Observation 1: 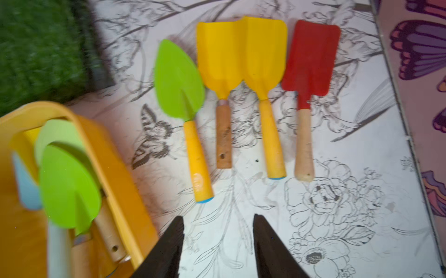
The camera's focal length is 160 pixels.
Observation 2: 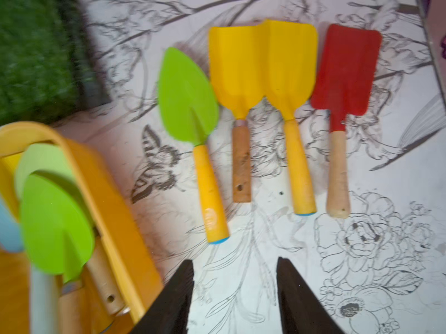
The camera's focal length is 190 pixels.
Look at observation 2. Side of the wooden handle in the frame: right.
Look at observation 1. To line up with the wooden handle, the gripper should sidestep right.
